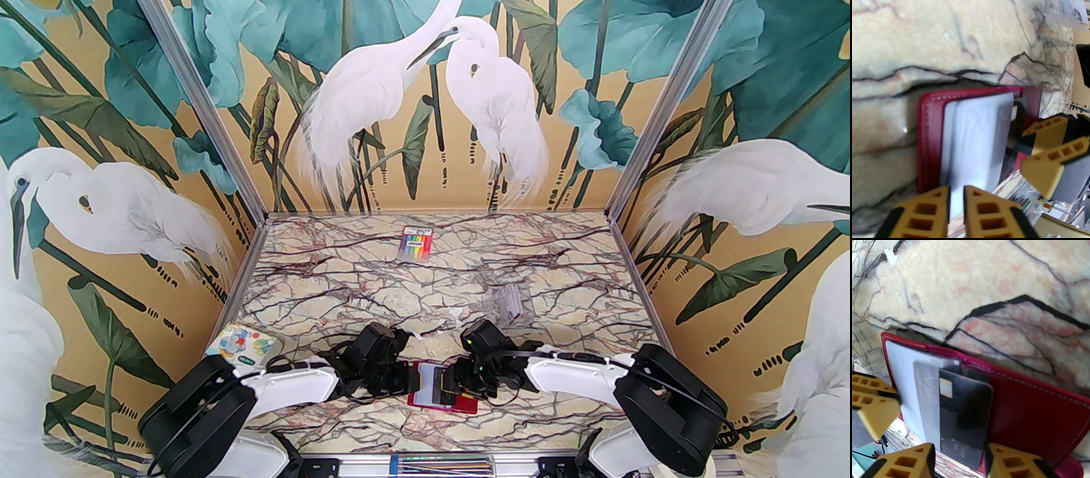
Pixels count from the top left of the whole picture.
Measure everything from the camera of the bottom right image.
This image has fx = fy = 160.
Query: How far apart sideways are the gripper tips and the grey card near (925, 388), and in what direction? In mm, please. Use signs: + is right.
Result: -27
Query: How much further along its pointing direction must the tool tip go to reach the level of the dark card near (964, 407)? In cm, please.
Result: 0.8
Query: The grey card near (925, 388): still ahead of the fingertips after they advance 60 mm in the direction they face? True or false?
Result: false
